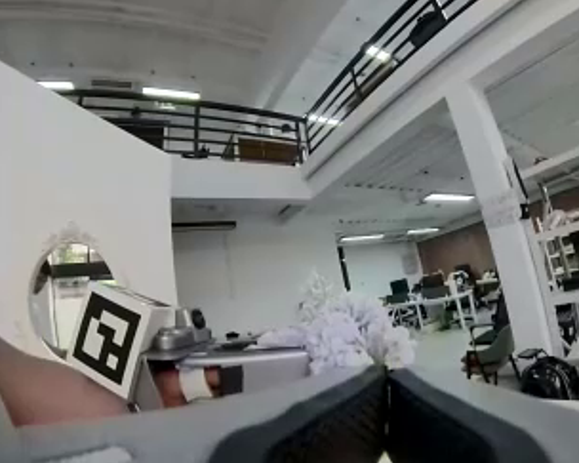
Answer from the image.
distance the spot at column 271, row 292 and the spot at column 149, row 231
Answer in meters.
Around 3.04 meters.
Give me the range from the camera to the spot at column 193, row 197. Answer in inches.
Looks like 131 inches.
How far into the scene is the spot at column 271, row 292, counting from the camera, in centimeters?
Somewhere near 446 centimeters.
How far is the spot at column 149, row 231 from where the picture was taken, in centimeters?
The spot at column 149, row 231 sits about 159 centimeters away.
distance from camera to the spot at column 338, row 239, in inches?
Maybe 203 inches.
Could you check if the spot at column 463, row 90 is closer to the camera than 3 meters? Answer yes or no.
Yes
